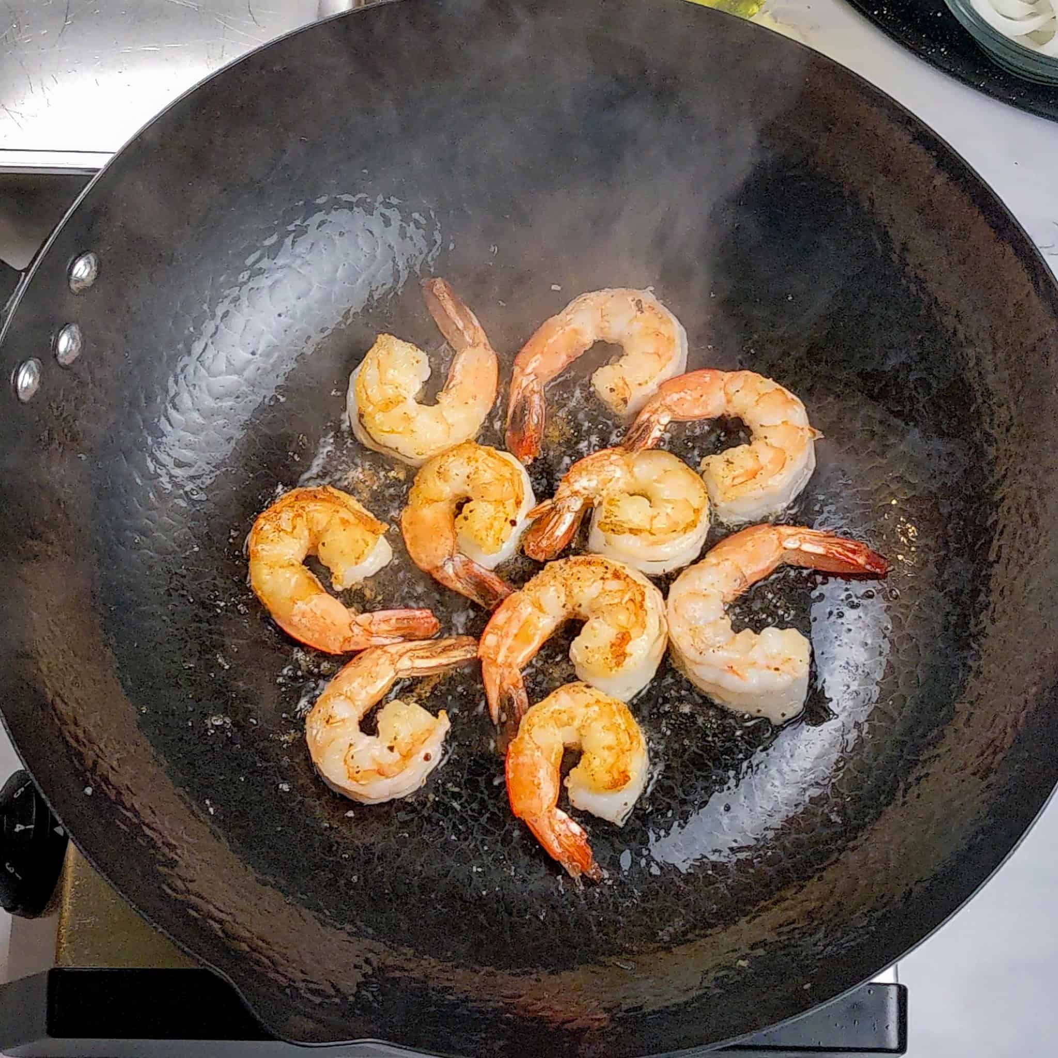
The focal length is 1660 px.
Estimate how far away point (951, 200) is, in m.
0.547
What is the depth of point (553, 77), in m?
0.576
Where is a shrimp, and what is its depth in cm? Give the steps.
Location: (748, 652)
Endpoints: (708, 694), (809, 529)
Size in the image = sqrt((809 - 708)^2 + (694 - 529)^2) = 193 px
Actual size: about 6.2 cm
Distance from the camera = focal length * actual size / size in the image = 1660 * 6.2 / 193 = 53.3 cm
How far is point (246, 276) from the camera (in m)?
0.585
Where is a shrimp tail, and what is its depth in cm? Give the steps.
Location: (833, 554)
Endpoints: (783, 542), (888, 566)
Size in the image = sqrt((888 - 783)^2 + (566 - 542)^2) = 108 px
Actual size: about 3.5 cm
Distance from the camera = focal length * actual size / size in the image = 1660 * 3.5 / 108 = 53.8 cm
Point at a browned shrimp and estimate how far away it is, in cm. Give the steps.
Location: (344, 562)
Endpoints: (270, 507), (384, 642)
Size in the image = sqrt((384 - 270)^2 + (642 - 507)^2) = 177 px
Actual size: about 5.7 cm
Distance from the camera = focal length * actual size / size in the image = 1660 * 5.7 / 177 = 53.5 cm
